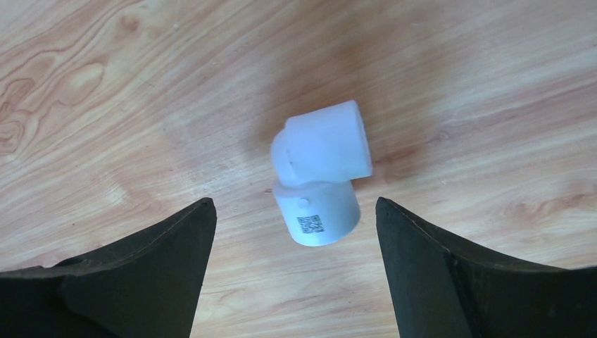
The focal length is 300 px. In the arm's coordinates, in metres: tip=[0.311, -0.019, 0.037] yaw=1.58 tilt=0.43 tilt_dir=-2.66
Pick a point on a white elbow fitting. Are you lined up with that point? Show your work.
White elbow fitting: pixel (319, 147)
Where the gripper would land: (283, 203)
Error right in the image ≈ 0.017 m
Error up in the image ≈ 0.035 m
Image right, in the arm's axes = (cos(yaw), sin(yaw)) = (cos(1.58), sin(1.58)) = (-0.009, 1.000)
Image up, in the arm's axes = (-sin(yaw), cos(yaw)) = (-1.000, -0.009)
Move = error right × image right + error up × image up = 0.017 × (-0.009, 1.000) + 0.035 × (-1.000, -0.009) = (-0.035, 0.017) m
Goal = tip + move = (0.311, -0.019) + (-0.035, 0.017) = (0.276, -0.002) m
Distance to move = √((-0.035)² + 0.017²) = 0.039 m
Lined up (within 0.02 m)? 0.039 ≥ 0.02, so no
